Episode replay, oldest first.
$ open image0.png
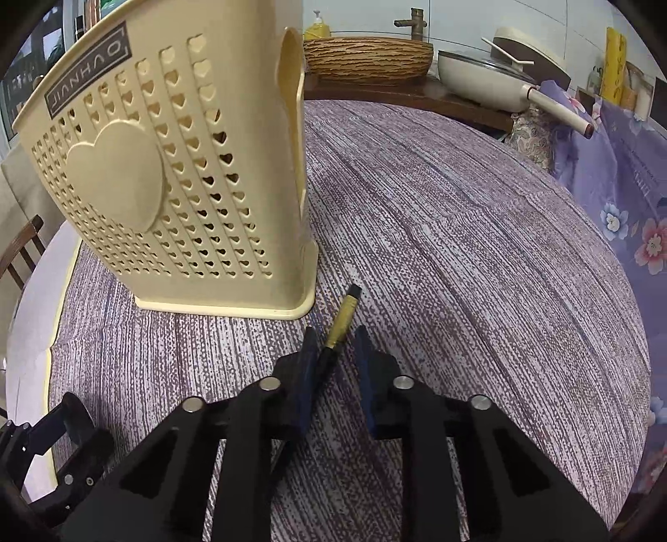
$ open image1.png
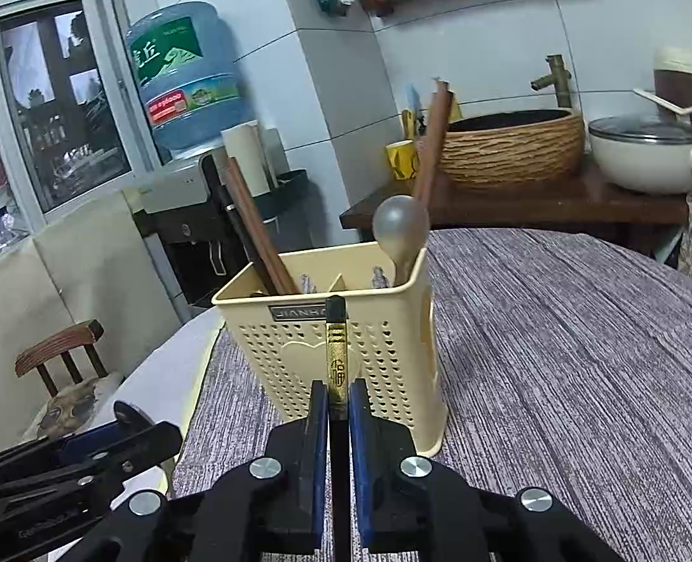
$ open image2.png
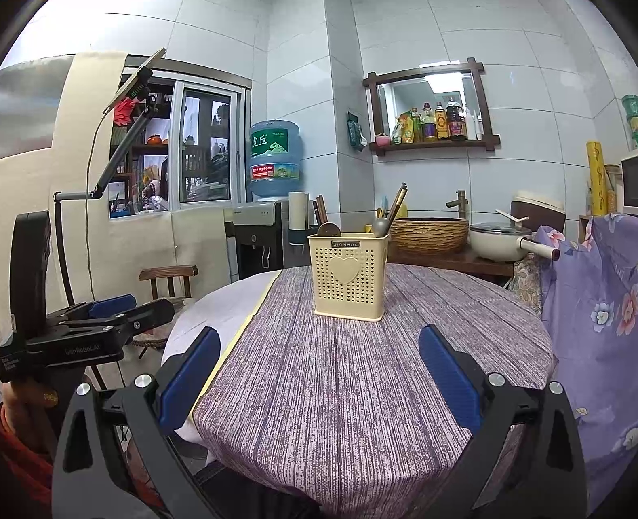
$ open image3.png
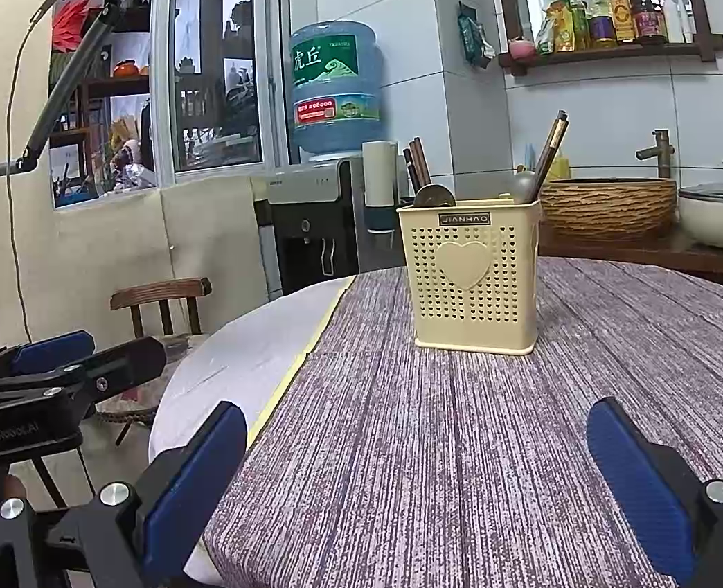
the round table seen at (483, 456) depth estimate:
271 millimeters
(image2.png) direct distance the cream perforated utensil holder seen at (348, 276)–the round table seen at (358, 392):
220 millimeters
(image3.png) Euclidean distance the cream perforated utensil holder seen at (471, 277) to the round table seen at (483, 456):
196 millimeters
